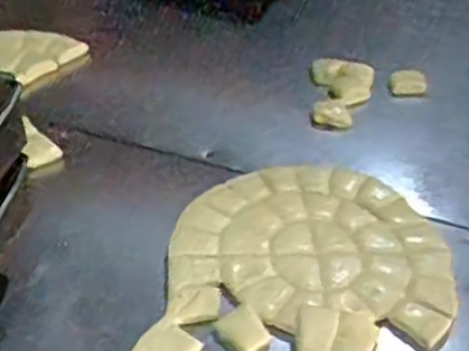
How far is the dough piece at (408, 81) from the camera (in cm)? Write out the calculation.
Opposite edges: (388, 83), (427, 83)
Physical span ≈ 5.5 cm
Span in pixels = 427 - 388 = 39 px
Focal length ≈ 770 px
Depth = focal length · physical span / span in pixels = 770 · 5.5 / 39 = 108.6 cm
